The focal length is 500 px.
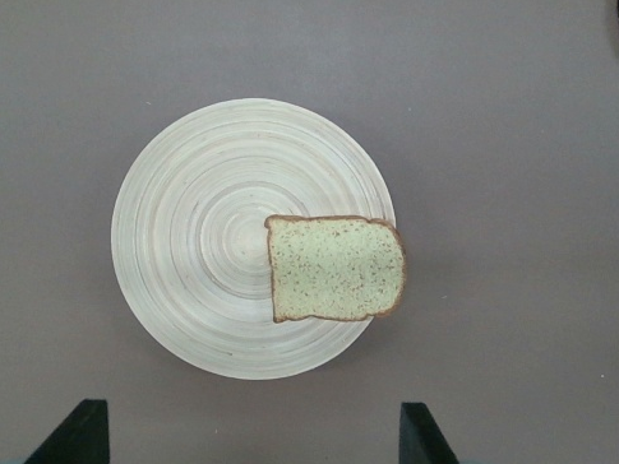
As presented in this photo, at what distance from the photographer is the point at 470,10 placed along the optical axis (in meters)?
0.520

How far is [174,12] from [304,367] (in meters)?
0.407

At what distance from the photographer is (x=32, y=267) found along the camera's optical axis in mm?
550

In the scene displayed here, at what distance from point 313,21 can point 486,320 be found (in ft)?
1.263

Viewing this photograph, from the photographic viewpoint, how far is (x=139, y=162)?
504 millimetres

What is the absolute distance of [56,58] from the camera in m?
0.513

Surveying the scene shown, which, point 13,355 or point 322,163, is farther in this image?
point 13,355

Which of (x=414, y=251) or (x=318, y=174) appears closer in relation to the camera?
(x=318, y=174)

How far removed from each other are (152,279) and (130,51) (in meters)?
0.247

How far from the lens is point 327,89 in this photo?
20.92 inches

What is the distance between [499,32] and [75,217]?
0.503 m

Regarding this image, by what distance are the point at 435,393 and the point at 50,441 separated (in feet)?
1.749

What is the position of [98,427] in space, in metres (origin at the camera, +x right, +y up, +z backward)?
(-0.062, -0.058, -0.143)

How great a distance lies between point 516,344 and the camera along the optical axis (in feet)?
1.909

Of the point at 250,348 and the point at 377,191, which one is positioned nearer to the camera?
the point at 377,191

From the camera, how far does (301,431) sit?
59.4 centimetres

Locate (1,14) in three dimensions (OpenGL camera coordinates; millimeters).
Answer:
(-327, 231, -503)

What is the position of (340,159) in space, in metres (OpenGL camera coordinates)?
(0.031, 0.075, -0.515)

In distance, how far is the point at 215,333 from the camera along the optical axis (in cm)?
55.0

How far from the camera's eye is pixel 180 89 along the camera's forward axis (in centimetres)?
52.6

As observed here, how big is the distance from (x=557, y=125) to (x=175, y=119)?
414mm
